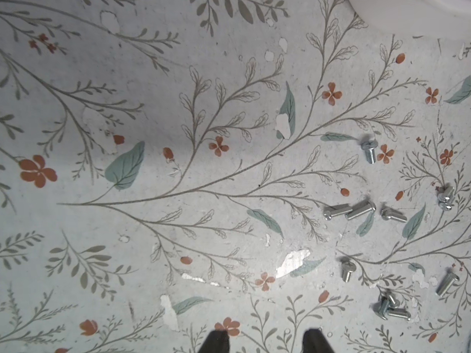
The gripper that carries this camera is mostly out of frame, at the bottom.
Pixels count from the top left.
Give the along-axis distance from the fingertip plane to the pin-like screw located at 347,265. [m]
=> 0.098 metres
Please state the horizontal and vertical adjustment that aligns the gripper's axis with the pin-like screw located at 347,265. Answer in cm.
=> right: 6.1 centimetres, down: 4.9 centimetres
